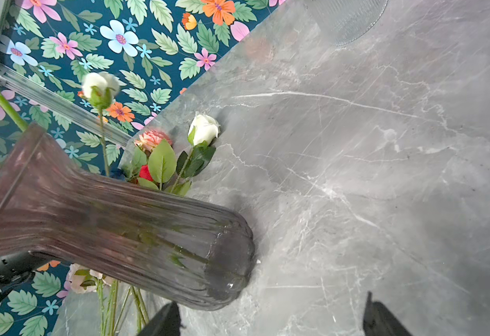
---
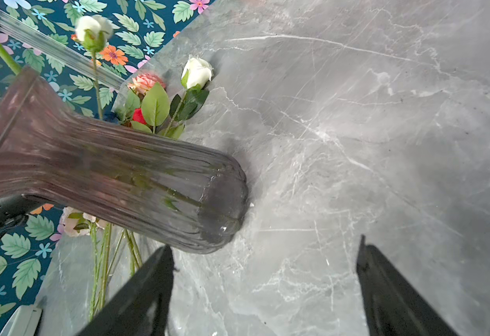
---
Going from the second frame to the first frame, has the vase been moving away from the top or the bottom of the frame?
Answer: The top
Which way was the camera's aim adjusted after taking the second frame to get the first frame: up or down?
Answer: Up
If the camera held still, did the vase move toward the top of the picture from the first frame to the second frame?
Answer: Yes
